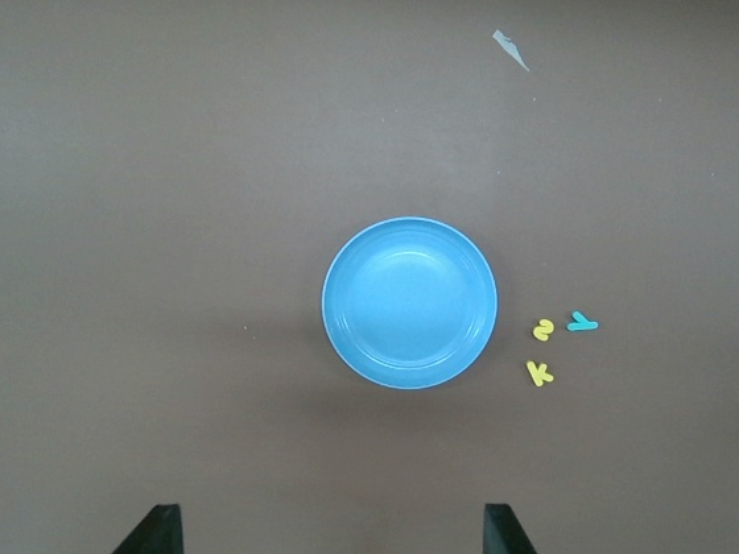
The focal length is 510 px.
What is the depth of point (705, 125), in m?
0.553
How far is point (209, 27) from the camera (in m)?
0.556
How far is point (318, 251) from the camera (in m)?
0.597
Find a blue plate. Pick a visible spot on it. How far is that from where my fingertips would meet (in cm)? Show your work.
Where the fingertips would meet: at (334, 515), depth ≈ 16.4 cm
Blue plate: at (409, 302), depth ≈ 59.7 cm
Ahead = object depth − fingertip depth = 59.7 − 16.4 = 43.3 cm
Right of the fingertips ≈ 6.0 cm
Down from the fingertips ≈ -8.5 cm
Distance = √(ahead² + right² + down²) = √(43.3² + 6.0² + (-8.5)²) = 44.5 cm
